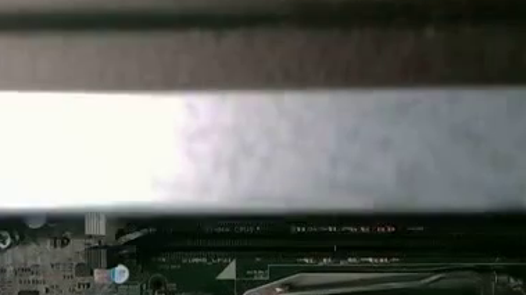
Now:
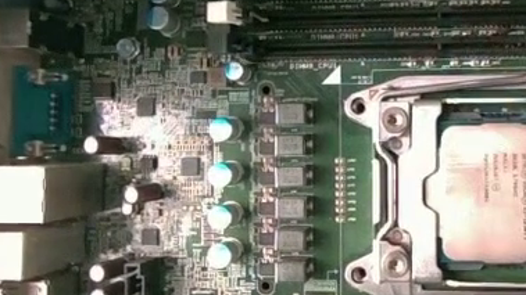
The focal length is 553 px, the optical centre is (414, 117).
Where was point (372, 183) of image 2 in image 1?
out of view
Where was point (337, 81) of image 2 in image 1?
[232, 276]
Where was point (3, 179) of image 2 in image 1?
out of view
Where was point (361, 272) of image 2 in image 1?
out of view
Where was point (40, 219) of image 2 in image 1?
out of view
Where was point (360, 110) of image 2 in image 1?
out of view
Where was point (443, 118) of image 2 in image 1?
out of view
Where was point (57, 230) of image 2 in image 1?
out of view
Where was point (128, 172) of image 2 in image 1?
out of view
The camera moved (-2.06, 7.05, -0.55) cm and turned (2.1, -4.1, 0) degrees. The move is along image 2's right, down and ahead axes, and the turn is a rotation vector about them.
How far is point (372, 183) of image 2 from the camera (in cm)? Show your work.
In image 1: out of view, so can't triangulate
Depth by eye ≈ 18.3 cm
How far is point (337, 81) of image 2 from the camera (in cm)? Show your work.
In image 1: (232, 276)
Lens distortion: small
With the camera's turn undone = (232, 276) rotated by (-2.1, 4.1, 0) degrees = (273, 295)
Parallax in y = 295 - 81 = 214 px
Pixels from centre = 295 - 117 = 178 px
Depth = (focal length × move down - pixels from centre × move ahead) / parallax = (553 × 7.05 - 178 × (-0.55)) / 214 = (3898.65 - (-97.9)) / 214 = 3996.55 / 214 = 18.7 cm
